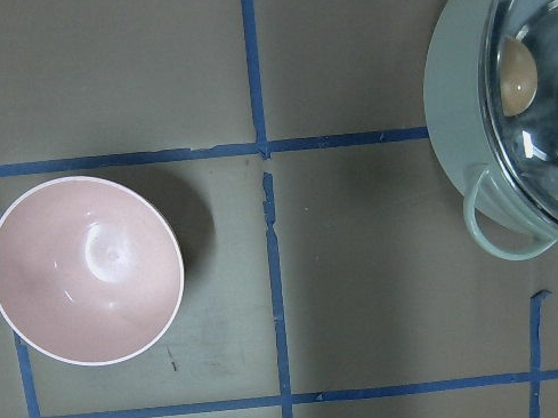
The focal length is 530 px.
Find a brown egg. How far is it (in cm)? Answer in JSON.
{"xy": [518, 72], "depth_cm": 38.8}
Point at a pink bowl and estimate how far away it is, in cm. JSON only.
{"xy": [85, 263], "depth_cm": 46.4}
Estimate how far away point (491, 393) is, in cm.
50.8
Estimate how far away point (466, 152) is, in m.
0.368
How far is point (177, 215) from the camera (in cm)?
46.5
